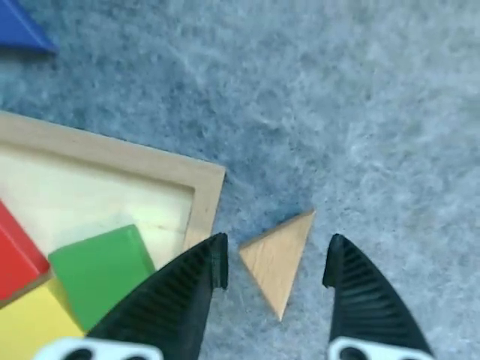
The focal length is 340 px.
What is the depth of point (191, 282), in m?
0.10
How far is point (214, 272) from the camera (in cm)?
11.2
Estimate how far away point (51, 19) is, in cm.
12.4
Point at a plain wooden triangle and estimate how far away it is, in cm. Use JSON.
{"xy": [277, 259], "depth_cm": 13.2}
